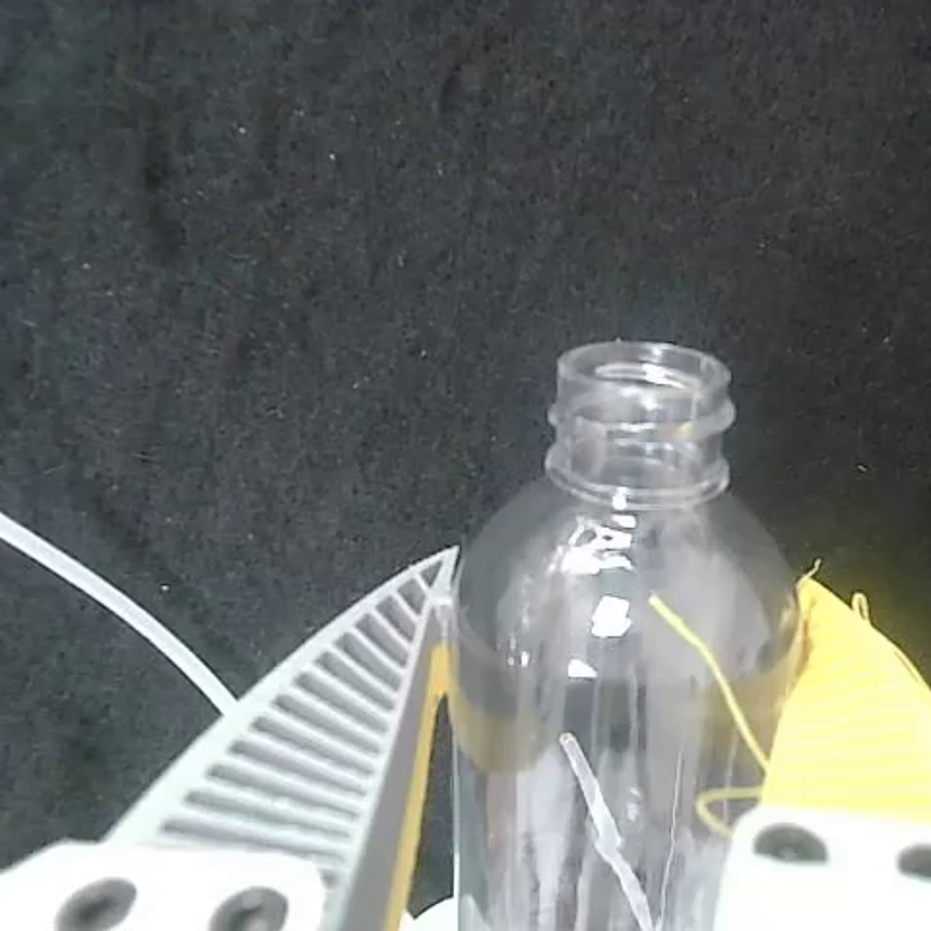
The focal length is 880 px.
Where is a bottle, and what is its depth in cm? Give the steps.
Pixel: (592, 722)
Edge pixels: (450, 637), (803, 637)
Apparent size = 803 - 450 = 353 px
Physical size: about 4.4 cm
Depth = focal length * physical size / apparent size = 880 * 4.4 / 353 = 11.0 cm
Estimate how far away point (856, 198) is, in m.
0.159
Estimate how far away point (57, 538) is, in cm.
16.2
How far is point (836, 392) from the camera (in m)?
0.163
